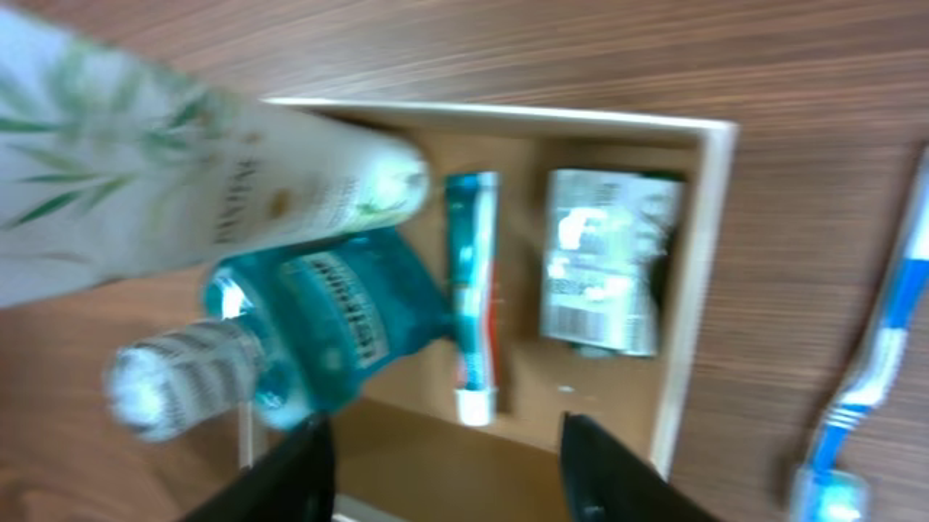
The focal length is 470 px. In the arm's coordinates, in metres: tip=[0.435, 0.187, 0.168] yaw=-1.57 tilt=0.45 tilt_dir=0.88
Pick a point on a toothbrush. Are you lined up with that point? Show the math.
Toothbrush: at (469, 189)
Going straight down, the gripper lands at: (565, 290)
Gap right in the image ≈ -0.056 m
Gap up in the image ≈ 0.048 m
Image right, in the arm's axes = (cos(yaw), sin(yaw)) = (cos(-1.57), sin(-1.57)) = (0.001, -1.000)
Image up, in the arm's axes = (-sin(yaw), cos(yaw)) = (1.000, 0.001)
Move = gap right * image right + gap up * image up = -0.056 * (0.001, -1.000) + 0.048 * (1.000, 0.001) = (0.048, 0.056) m
New position = tip + move = (0.435, 0.187) + (0.048, 0.056) = (0.483, 0.243) m
Distance to move = sqrt(0.048^2 + 0.056^2) = 0.074 m
Lined up (within 0.02 m)? 0.074 >= 0.02, so no
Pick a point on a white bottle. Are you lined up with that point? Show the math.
White bottle: at (166, 174)
Going straight down, the gripper lands at: (565, 290)
Gap right in the image ≈ -0.091 m
Gap up in the image ≈ 0.052 m
Image right, in the arm's axes = (cos(yaw), sin(yaw)) = (cos(-1.57), sin(-1.57)) = (0.001, -1.000)
Image up, in the arm's axes = (-sin(yaw), cos(yaw)) = (1.000, 0.001)
Move = gap right * image right + gap up * image up = -0.091 * (0.001, -1.000) + 0.052 * (1.000, 0.001) = (0.052, 0.091) m
New position = tip + move = (0.435, 0.187) + (0.052, 0.091) = (0.487, 0.278) m
Distance to move = sqrt(0.052^2 + 0.091^2) = 0.105 m
Lined up (within 0.02 m)? 0.105 >= 0.02, so no
